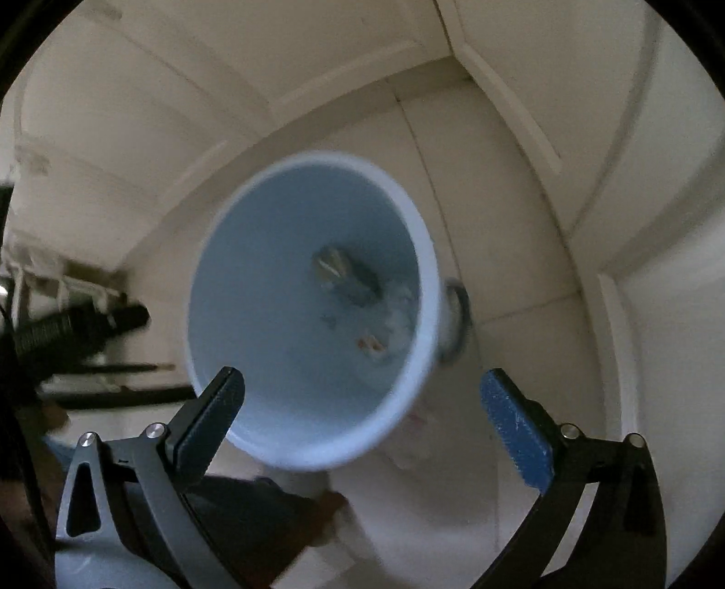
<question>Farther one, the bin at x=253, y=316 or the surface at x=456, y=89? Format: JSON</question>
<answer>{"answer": "surface at x=456, y=89"}</answer>
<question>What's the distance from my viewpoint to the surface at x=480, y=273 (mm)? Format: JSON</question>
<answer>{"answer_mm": 383}</answer>
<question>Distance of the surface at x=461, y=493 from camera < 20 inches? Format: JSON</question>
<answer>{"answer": true}</answer>
